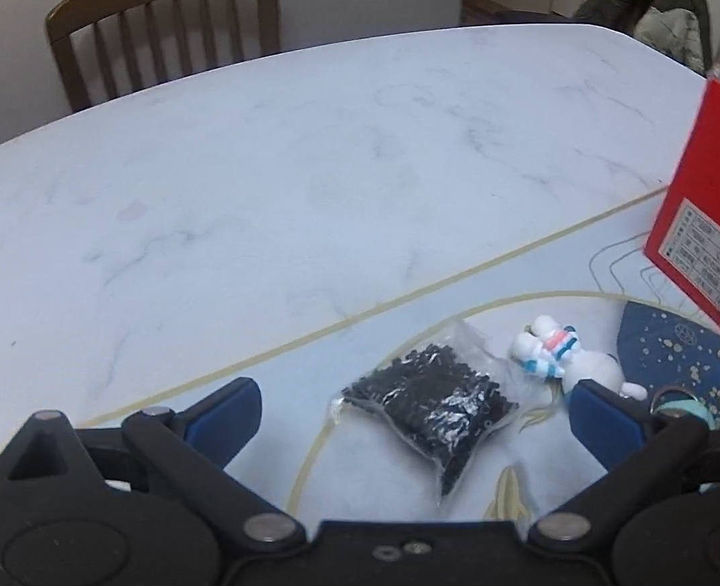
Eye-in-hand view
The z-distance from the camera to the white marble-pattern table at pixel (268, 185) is 28.7 centimeters.
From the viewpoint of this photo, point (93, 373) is 20.5 centimeters away.
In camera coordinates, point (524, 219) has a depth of 26.0 centimeters.
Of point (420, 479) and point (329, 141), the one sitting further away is point (329, 141).
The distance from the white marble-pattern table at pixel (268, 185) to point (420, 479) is 19.0 centimeters.
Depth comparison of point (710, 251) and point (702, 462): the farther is point (710, 251).
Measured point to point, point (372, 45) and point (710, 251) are 34.6 centimeters apart.
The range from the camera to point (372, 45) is 42.1 centimeters.
